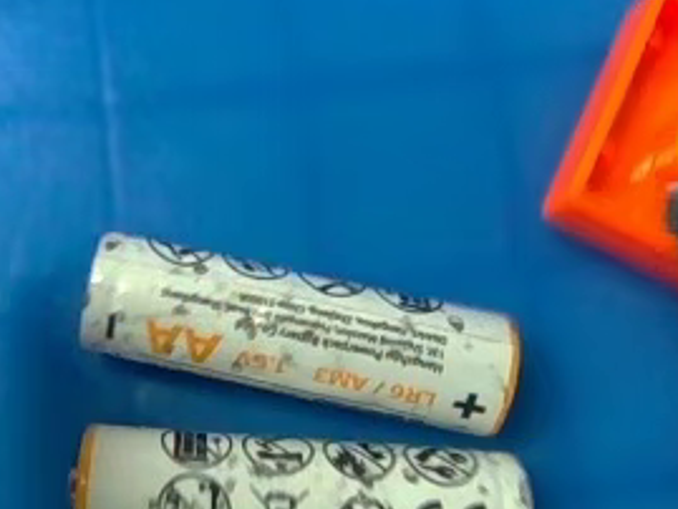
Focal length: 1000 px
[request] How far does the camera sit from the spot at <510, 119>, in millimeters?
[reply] 133 millimeters.
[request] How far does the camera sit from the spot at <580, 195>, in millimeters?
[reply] 121 millimeters.
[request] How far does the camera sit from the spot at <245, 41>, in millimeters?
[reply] 129 millimeters.
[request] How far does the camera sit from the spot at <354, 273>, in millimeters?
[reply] 125 millimeters.
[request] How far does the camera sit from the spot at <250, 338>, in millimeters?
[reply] 111 millimeters.
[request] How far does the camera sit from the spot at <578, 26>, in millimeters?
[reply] 138 millimeters.
